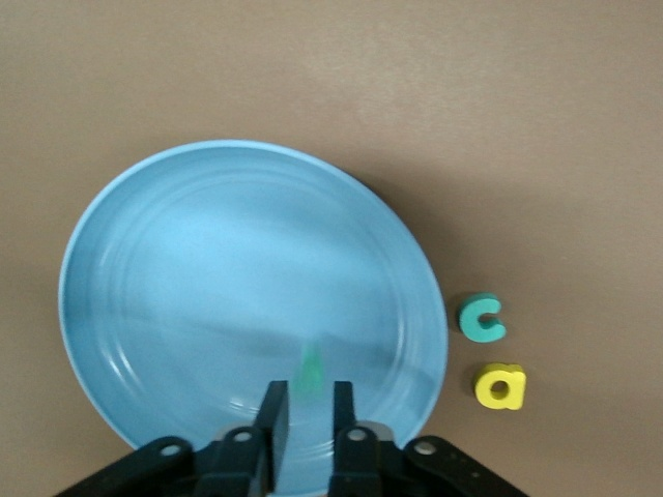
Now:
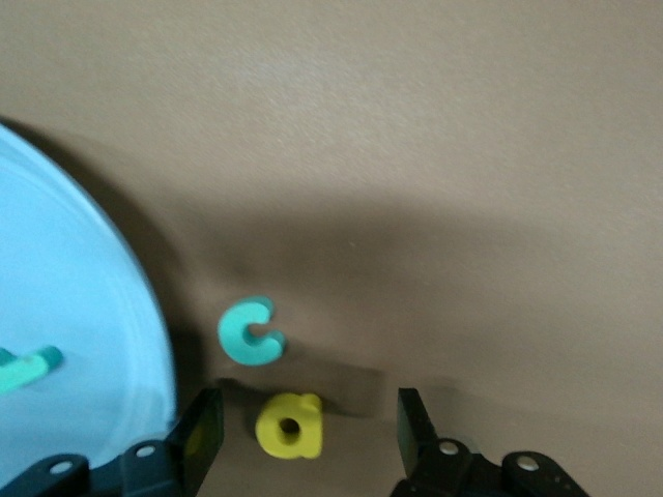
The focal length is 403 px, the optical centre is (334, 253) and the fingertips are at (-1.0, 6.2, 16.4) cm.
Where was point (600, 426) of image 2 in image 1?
out of view
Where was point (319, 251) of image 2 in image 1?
[540, 261]
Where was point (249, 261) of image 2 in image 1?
[486, 266]
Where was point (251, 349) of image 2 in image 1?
[484, 331]
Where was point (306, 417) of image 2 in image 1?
[514, 380]
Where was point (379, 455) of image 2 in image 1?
[569, 411]
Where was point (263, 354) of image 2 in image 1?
[490, 335]
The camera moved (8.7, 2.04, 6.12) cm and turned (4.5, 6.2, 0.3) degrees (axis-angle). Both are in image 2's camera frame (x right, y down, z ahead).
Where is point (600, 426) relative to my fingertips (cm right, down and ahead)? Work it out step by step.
Same point in image 1: out of view, so can't triangulate
Depth ≈ 16.4 cm
Right of the camera ≈ 11.0 cm
Down from the camera ≈ 7.1 cm
From the fingertips = (right, down, depth) - fingertips = (11.0, 7.1, 16.4) - (-1.0, 6.2, 16.4) = (12.0, 0.9, 0.0) cm
Between the fingers? no
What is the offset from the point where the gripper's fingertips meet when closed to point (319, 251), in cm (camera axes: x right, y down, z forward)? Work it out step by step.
Same point in image 1: (540, 261)
Lens distortion: small
Without the rotation = (540, 261) rotated by (-4.5, -6.2, -0.3) degrees = (489, 291)
Shift in x = 489 - 319 = 170 px
Pixels from centre = 489 - 334 = 155 px
Depth = (focal length * move right - pixels from centre * move ahead) / shift = (403 * 8.7 - 155 * 6.12) / 170 = (3506.1 - 948.6) / 170 = 2557.5 / 170 = 15.0 cm
Right of the camera = (x - centre x) * depth / focal length = (319 - 334) * 15.0 / 403 = -0.6 cm
Down from the camera = (y - centre y) * depth / focal length = (251 - 253) * 15.0 / 403 = -0.1 cm
From the fingertips = (right, down, depth) - fingertips = (-0.6, -0.1, 15.0) - (-1.0, 6.2, 16.4) = (0.4, -6.3, -1.4) cm
Between the fingers? no
